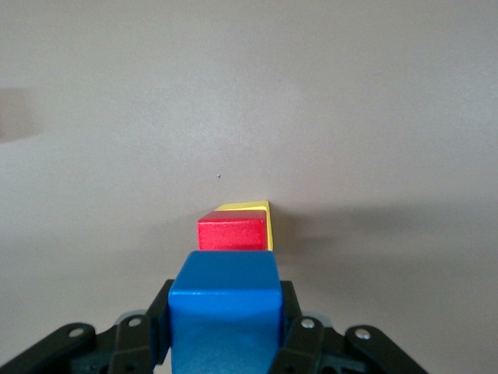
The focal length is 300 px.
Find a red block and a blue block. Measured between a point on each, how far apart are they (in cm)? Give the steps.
Red block: at (223, 230), depth ≈ 21.6 cm
Blue block: at (226, 294), depth ≈ 13.0 cm
Gap in the image plane ≈ 1.8 cm
Depth gap = 21.6 − 13.0 = 8.6 cm
Straight-line distance = √(gap in the image plane² + depth gap²) = √(1.8² + 8.6²) = 8.8 cm
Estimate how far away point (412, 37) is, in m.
0.291
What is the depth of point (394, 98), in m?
0.296
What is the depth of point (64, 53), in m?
0.323
